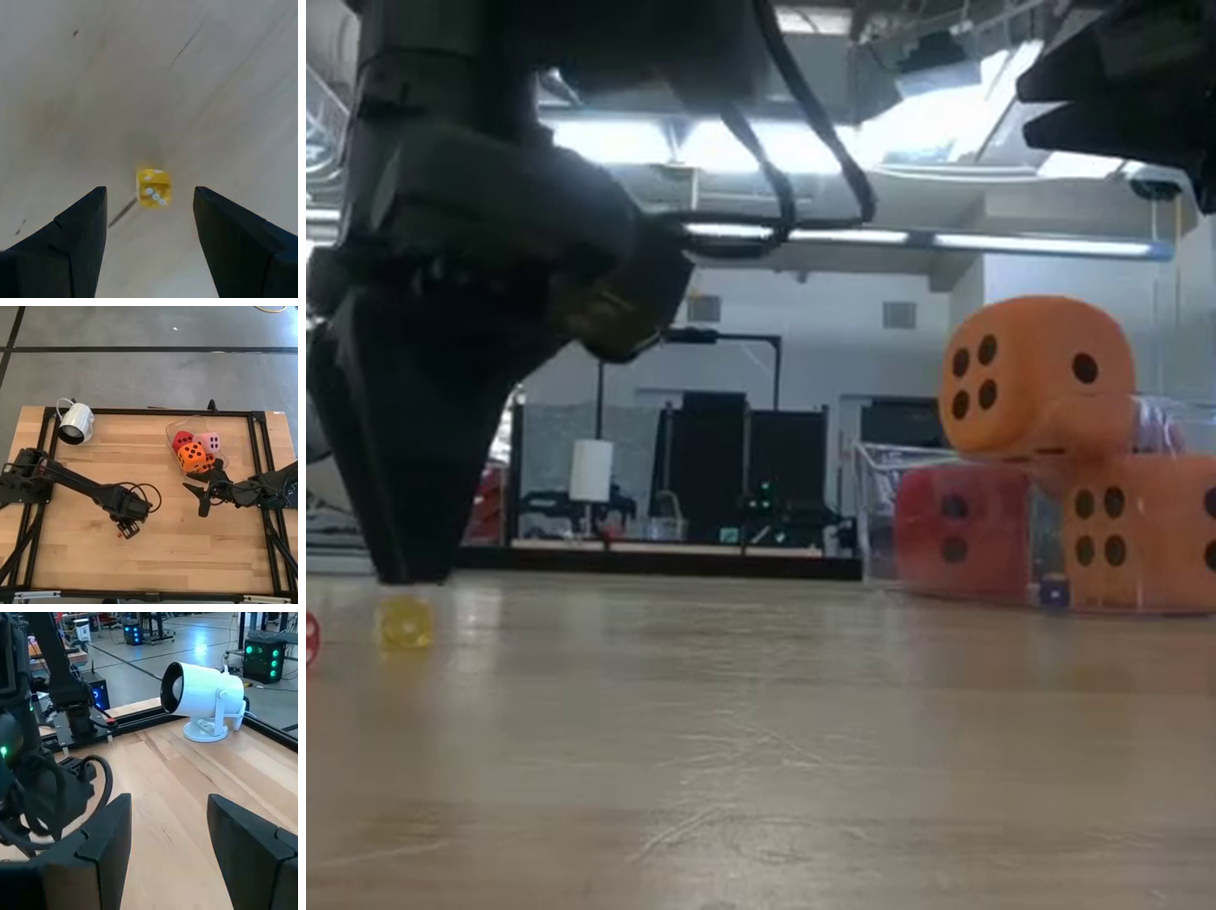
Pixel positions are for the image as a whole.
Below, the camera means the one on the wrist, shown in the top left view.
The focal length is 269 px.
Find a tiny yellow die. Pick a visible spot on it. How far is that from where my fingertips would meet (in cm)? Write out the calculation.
Where the fingertips would meet: pixel (148, 198), depth: about 11.0 cm
Tiny yellow die: pixel (152, 186), depth: about 13.0 cm
Forward = object depth - fingertip depth = 13.0 - 11.0 = 2.0 cm
Right of the fingertips: about 0.4 cm
Down from the fingertips: about -0.2 cm
Straight-line distance = sqrt(forward^2 + right^2 + down^2) = sqrt(2.0^2 + 0.4^2 + (-0.2)^2) = 2.0 cm
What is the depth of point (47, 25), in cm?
12.0
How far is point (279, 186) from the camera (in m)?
0.145
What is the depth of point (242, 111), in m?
0.131
